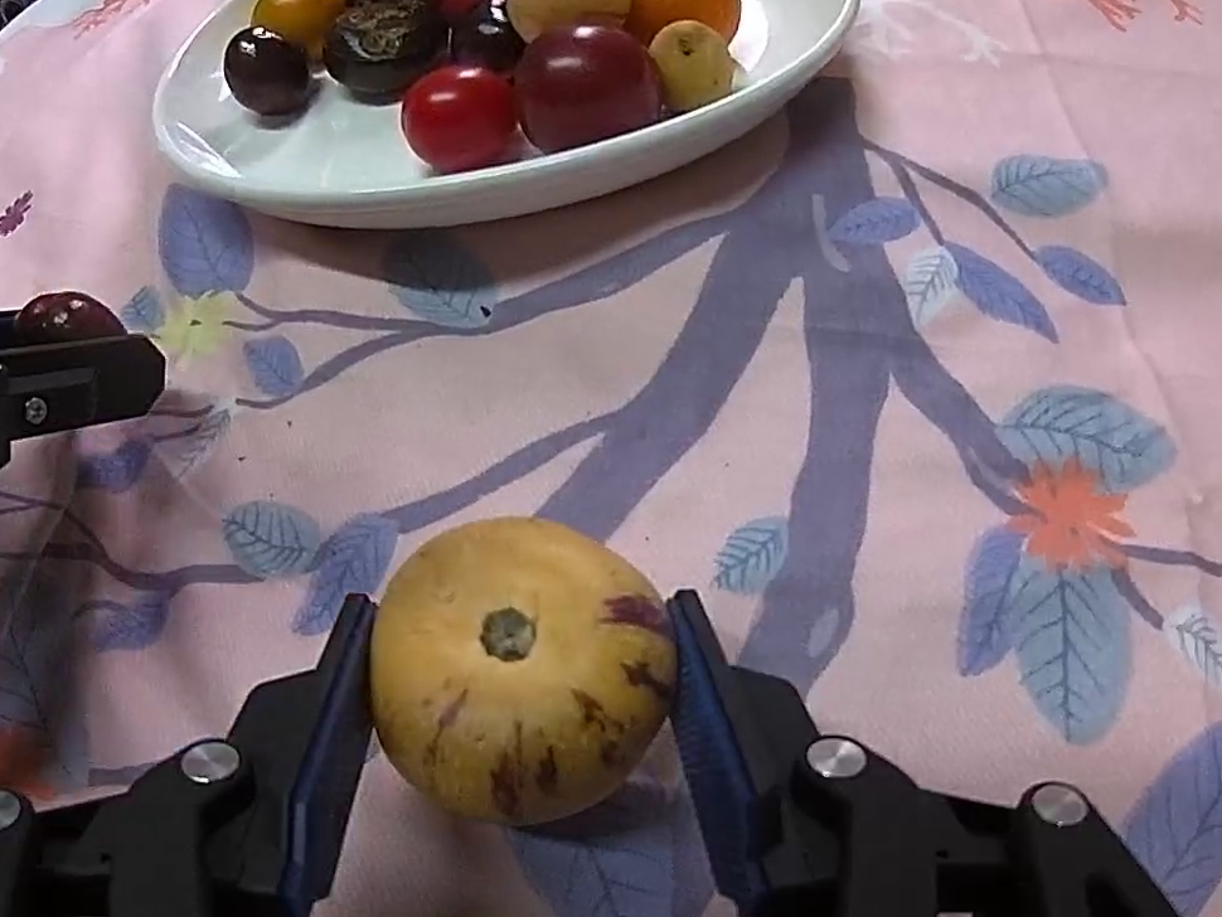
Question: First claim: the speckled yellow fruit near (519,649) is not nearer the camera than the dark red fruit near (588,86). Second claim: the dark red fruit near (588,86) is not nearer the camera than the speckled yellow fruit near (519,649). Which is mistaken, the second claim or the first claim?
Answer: The first claim

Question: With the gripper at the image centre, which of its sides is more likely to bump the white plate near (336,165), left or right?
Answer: Left

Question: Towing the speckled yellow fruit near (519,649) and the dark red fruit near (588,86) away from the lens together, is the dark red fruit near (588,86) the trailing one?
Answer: No

